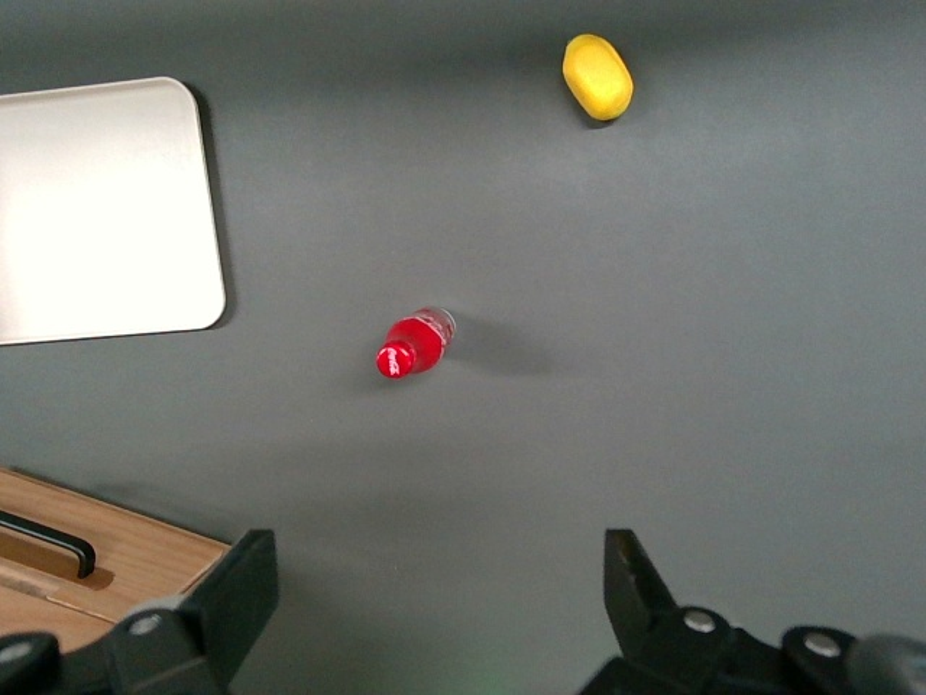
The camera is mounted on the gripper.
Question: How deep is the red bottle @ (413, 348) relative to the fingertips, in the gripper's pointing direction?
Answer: 29.0 cm.

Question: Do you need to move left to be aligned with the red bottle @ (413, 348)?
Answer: Yes.

